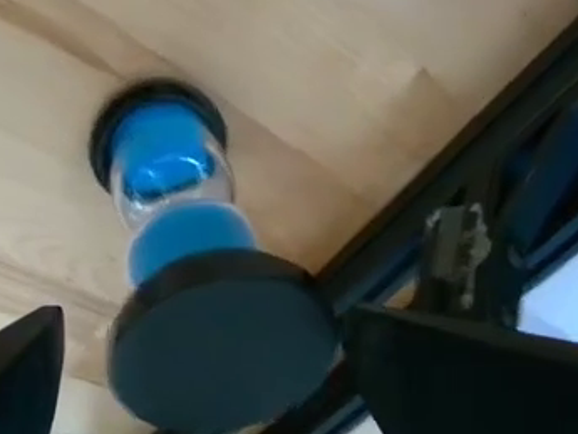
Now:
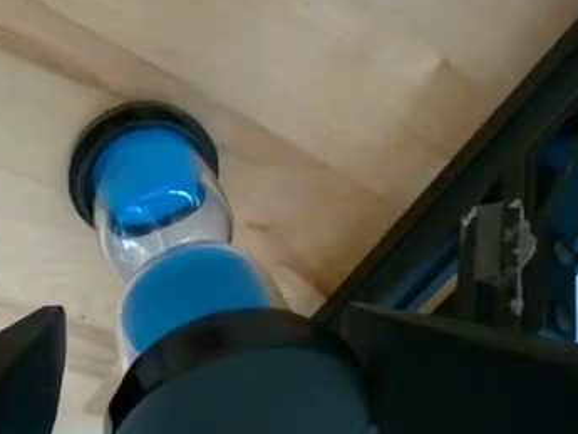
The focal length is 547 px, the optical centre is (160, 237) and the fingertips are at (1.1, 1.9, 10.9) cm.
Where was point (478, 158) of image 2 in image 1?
[450, 166]
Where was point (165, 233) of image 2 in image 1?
[172, 199]
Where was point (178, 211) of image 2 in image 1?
[186, 182]
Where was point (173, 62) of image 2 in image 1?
[181, 53]
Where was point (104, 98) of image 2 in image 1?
[116, 80]
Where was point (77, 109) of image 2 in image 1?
[91, 90]
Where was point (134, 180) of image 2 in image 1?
[149, 147]
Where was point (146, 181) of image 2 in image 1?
[159, 148]
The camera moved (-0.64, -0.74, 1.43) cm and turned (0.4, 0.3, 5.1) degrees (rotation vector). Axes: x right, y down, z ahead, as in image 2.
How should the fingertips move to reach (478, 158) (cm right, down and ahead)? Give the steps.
Same point in image 1: (450, 166)
Lens distortion: small
Without the rotation = (450, 166) rotated by (-0.4, -0.3, -5.1) degrees = (439, 145)
Disparity in x = 439 - 478 = -39 px
Pixels from centre = 439 - 160 = 279 px
Depth = (focal length · move right - pixels from centre · move ahead) / disparity = (547 · (-0.64) - 279 · 1.43) / (-39) = (-350.08 - 398.97) / (-39) = -749.05 / (-39) = 19.2 cm
Right of the camera = (x - centre x) · depth / focal length = (478 - 160) · 19.2 / 547 = 11.2 cm
Down from the camera = (y - centre y) · depth / focal length = (158 - 237) · 19.2 / 547 = -2.8 cm
Offset = (right, down, depth) - fingertips = (11.2, -2.8, 19.2) - (1.1, 1.9, 10.9) = (10.1, -4.7, 8.3) cm
Would closing now pinch that exact spot? no
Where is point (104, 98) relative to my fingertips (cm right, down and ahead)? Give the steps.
Same point in image 1: (116, 80)
Lens distortion: small
Without the rotation = (116, 80) rotated by (-0.4, -0.3, -5.1) degrees = (100, 89)
Disparity in y = 89 - 98 = -9 px, too small to triangulate
Depth by eye ≈ 15.6 cm
Right of the camera = (x - centre x) · depth / focal length = (104 - 160) · 15.6 / 547 = -1.6 cm
Down from the camera = (y - centre y) · depth / focal length = (98 - 237) · 15.6 / 547 = -4.0 cm
Offset = (right, down, depth) - fingertips = (-1.6, -4.0, 15.6) - (1.1, 1.9, 10.9) = (-2.7, -5.9, 4.7) cm
Would closing now pinch that exact spot? no
